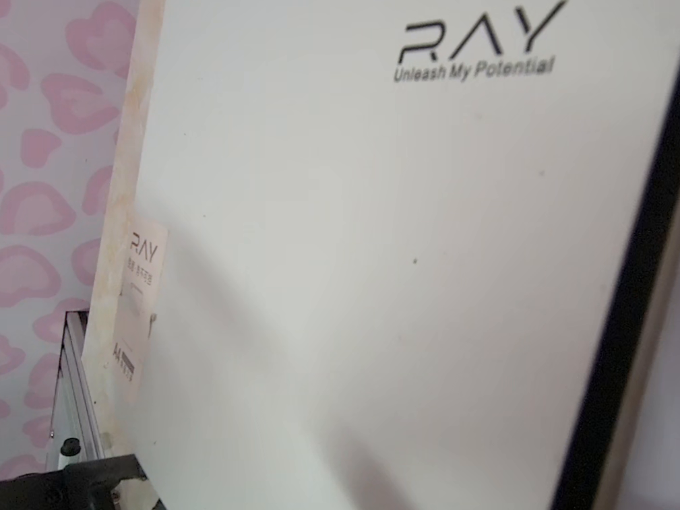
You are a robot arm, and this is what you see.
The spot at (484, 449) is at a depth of 91 millimetres.
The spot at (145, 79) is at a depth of 354 millimetres.
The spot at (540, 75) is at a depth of 90 millimetres.
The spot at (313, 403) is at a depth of 132 millimetres.
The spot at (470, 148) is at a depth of 100 millimetres.
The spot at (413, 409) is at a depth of 103 millimetres.
